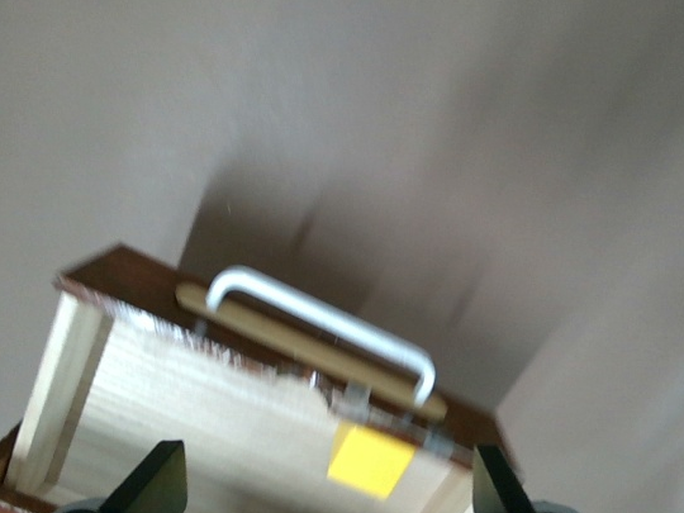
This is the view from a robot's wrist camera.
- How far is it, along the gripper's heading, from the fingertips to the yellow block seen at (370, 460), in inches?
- 7 in.
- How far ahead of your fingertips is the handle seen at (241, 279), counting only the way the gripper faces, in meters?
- 0.16 m.
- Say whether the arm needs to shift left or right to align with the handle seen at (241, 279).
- Left.
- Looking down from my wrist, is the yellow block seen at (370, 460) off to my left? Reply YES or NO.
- NO.
